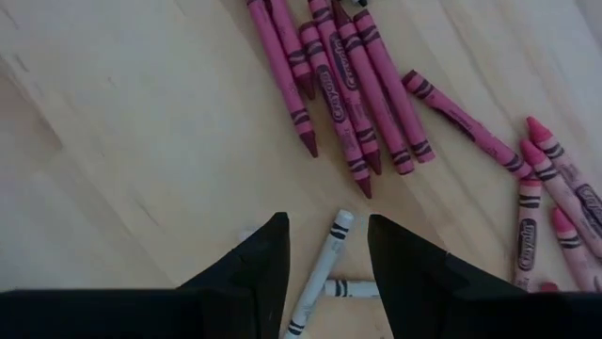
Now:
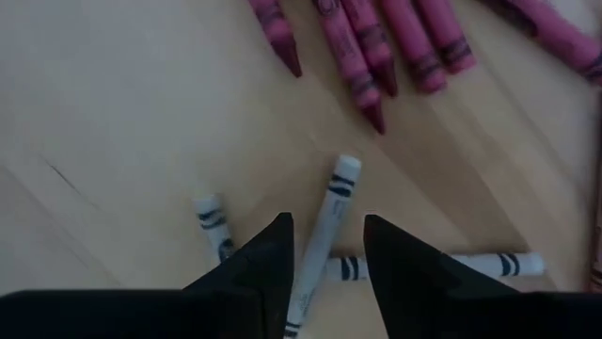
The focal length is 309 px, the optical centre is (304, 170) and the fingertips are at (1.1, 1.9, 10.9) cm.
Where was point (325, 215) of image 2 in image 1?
[326, 250]
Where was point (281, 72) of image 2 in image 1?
[304, 155]
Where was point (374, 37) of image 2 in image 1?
[368, 136]
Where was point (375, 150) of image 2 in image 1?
[365, 209]
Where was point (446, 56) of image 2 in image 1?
[415, 152]
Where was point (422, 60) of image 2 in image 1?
[399, 153]
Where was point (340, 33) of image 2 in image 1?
[346, 133]
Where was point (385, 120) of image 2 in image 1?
[372, 189]
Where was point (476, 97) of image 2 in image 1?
[435, 178]
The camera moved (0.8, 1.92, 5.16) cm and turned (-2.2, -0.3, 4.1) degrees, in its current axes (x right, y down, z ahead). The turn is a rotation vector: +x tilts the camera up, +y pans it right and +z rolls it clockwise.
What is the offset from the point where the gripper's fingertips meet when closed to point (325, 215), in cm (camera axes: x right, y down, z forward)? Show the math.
Match in image 1: (326, 250)
Lens distortion: small
Corrected for the turn = (326, 250) rotated by (2.2, 0.3, -4.1) degrees = (333, 236)
Parallax in y = 236 - 215 = 21 px
Pixels from centre = 236 - 170 = 66 px
Depth = (focal length · move down - pixels from centre · move ahead) / parallax = (309 · 1.92 - 66 · 5.16) / 21 = (593.28 - 340.56) / 21 = 252.72 / 21 = 12.0 cm
Right of the camera = (x - centre x) · depth / focal length = (325 - 304) · 12.0 / 309 = 0.8 cm
Down from the camera = (y - centre y) · depth / focal length = (215 - 170) · 12.0 / 309 = 1.7 cm
Offset = (right, down, depth) - fingertips = (0.8, 1.7, 12.0) - (1.1, 1.9, 10.9) = (-0.3, -0.2, 1.1) cm
Is that point where the fingertips would close? maybe
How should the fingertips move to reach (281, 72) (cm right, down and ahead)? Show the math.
Match in image 1: (304, 155)
Lens distortion: small
Corrected for the turn = (304, 155) rotated by (2.2, 0.3, -4.1) degrees = (304, 143)
Parallax in y = 143 - 72 = 71 px
Pixels from centre = 143 - 170 = -27 px
Depth = (focal length · move down - pixels from centre · move ahead) / parallax = (309 · 1.92 - (-27) · 5.16) / 71 = (593.28 - (-139.32)) / 71 = 732.6 / 71 = 10.3 cm
Right of the camera = (x - centre x) · depth / focal length = (281 - 304) · 10.3 / 309 = -0.8 cm
Down from the camera = (y - centre y) · depth / focal length = (72 - 170) · 10.3 / 309 = -3.3 cm
Offset = (right, down, depth) - fingertips = (-0.8, -3.3, 10.3) - (1.1, 1.9, 10.9) = (-1.9, -5.2, -0.6) cm
Is that point where the fingertips would close? no
